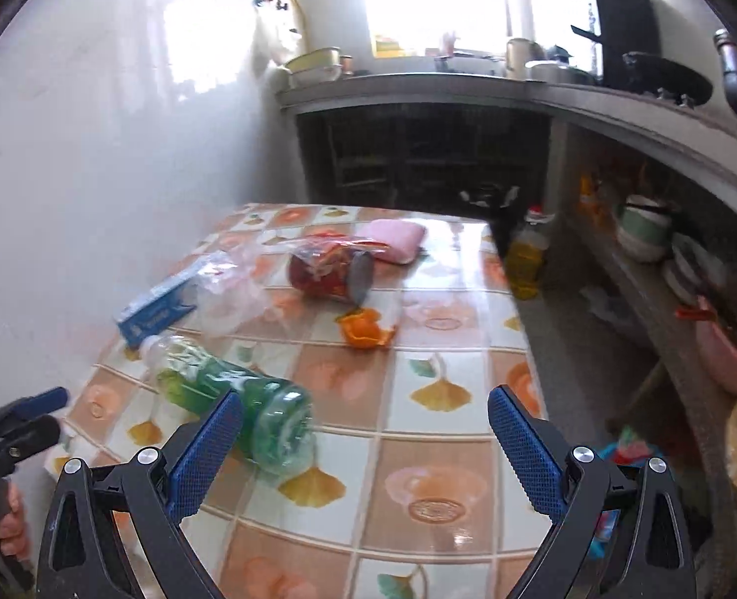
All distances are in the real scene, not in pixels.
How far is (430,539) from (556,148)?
1.105m

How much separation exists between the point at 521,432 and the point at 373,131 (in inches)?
63.44

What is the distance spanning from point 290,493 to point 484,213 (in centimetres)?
119.8

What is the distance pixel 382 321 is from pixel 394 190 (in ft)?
4.517

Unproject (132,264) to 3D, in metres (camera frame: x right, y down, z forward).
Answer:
(-0.427, -0.068, 0.430)

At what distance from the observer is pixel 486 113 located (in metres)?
1.127

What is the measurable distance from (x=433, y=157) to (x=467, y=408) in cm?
137.9

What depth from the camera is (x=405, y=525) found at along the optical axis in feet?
0.564

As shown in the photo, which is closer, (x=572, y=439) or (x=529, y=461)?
(x=529, y=461)

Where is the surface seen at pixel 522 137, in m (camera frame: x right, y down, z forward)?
(0.736, -0.779, 1.183)

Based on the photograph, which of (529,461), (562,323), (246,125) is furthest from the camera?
(562,323)

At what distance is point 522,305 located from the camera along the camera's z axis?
1.025 m

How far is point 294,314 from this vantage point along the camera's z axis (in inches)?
14.65

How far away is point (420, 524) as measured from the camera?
17.1 cm

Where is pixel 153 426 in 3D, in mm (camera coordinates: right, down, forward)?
(-232, 135, 248)

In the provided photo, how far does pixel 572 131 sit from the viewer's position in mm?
692

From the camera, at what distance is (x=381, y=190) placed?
1.623 m

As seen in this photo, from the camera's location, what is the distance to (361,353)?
311 millimetres

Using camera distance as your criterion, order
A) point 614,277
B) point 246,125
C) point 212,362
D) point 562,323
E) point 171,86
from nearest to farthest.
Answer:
point 212,362 < point 171,86 < point 614,277 < point 246,125 < point 562,323

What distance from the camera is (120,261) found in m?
0.400

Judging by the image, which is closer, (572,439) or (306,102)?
(572,439)

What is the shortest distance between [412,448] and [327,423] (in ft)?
0.251

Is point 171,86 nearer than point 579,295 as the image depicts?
Yes
